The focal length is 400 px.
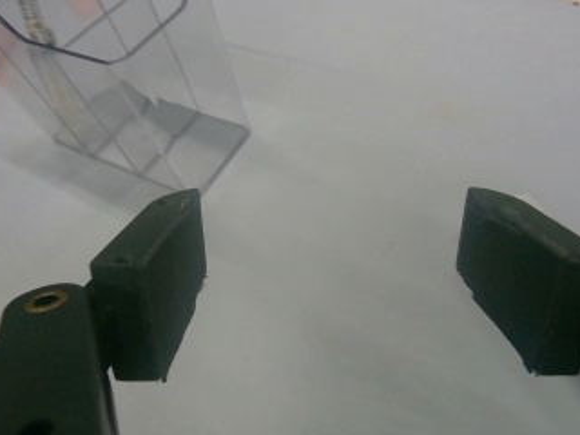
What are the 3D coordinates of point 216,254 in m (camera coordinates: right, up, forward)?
(-0.036, -0.018, 0.196)

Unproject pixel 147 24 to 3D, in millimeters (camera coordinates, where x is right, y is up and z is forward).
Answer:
(-73, 99, 203)

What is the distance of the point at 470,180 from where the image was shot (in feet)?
0.649

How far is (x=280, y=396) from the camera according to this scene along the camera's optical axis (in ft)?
0.507

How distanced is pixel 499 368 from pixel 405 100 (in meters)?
0.157

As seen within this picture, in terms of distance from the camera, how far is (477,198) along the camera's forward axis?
0.092m

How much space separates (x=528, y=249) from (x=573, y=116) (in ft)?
0.606

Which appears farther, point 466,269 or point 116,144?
point 116,144

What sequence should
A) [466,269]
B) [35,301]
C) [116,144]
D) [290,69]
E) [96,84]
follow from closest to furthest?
[35,301], [466,269], [96,84], [116,144], [290,69]

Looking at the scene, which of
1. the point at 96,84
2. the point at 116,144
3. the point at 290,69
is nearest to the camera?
the point at 96,84

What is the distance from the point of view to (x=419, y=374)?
0.151 m

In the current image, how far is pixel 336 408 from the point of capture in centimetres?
14.9

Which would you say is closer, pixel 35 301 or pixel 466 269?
pixel 35 301

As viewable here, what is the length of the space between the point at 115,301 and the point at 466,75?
0.804 ft

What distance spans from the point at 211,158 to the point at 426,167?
0.117 m

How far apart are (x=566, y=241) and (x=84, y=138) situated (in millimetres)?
235

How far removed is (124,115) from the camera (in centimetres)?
17.4

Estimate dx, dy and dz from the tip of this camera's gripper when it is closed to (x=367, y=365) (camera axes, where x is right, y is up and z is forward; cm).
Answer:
(1.8, -5.2, 4.4)

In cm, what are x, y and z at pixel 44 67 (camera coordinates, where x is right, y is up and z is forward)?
(-10.8, 6.6, 17.6)

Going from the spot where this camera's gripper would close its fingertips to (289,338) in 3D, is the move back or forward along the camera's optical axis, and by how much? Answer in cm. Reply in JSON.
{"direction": "forward", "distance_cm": 5.5}

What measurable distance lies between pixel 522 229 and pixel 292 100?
195mm

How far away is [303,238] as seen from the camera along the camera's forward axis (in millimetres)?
193

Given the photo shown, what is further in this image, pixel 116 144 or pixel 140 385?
pixel 116 144

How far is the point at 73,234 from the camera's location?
0.216m

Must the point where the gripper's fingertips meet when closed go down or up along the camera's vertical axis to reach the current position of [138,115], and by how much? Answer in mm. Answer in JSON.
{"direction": "up", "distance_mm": 50}

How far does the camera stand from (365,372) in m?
0.155

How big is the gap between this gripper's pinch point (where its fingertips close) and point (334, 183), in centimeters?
10.1
